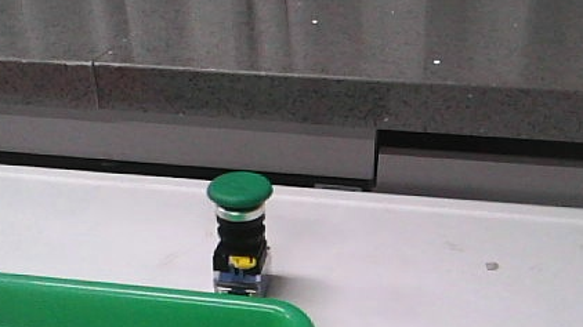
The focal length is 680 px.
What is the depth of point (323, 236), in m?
0.494
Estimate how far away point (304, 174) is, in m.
0.568
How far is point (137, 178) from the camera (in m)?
0.578
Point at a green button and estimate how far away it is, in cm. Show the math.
Pixel: (241, 189)
Edge pixels: (207, 191), (271, 191)
Size in pixels = 271 - 207 = 64 px
Actual size ~ 3.7 cm
Depth = focal length * actual size / size in pixels = 680 * 3.7 / 64 = 39.3 cm
